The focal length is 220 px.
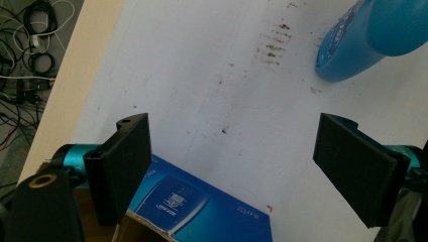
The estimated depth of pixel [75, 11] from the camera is 1.176 meters.
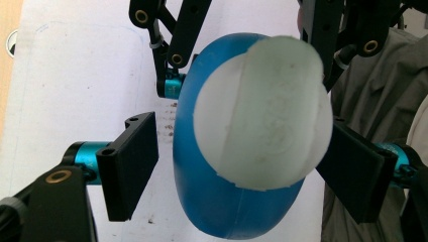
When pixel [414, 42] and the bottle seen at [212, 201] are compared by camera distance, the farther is pixel [414, 42].
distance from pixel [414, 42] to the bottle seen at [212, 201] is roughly 0.482 meters
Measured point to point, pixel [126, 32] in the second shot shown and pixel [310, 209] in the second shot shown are 0.400 meters apart.
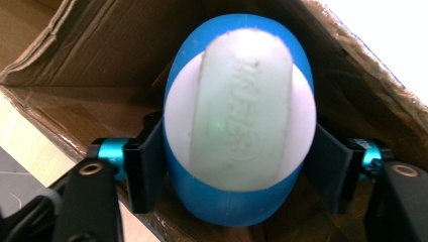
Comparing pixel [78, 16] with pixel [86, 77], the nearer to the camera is pixel [78, 16].
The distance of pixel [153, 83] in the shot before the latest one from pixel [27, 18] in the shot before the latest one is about 0.230 meters.
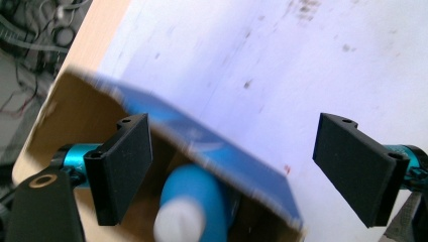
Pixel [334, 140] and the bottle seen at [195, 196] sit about 0.100 meters from each other.
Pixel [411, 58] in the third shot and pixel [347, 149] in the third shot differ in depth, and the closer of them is pixel [347, 149] in the third shot.
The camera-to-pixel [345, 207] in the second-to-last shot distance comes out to 0.076 meters.
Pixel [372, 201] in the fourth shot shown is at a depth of 0.072 meters.
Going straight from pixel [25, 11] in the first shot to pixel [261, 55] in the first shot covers 1.502 meters.
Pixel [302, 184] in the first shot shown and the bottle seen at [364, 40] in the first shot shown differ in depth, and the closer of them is the bottle seen at [364, 40] in the first shot shown.
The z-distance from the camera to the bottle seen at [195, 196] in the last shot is 0.155 meters.
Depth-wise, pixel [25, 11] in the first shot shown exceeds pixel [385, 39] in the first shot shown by 1.044 meters.
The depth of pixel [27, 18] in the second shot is 0.349 meters.
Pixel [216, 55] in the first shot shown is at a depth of 0.344 meters.
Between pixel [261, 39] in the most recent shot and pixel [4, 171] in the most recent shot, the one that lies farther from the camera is pixel [4, 171] in the most recent shot.
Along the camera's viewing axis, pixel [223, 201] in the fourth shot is 0.177 meters out.
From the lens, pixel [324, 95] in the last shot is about 0.307 meters away.
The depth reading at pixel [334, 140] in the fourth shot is 0.093 meters.
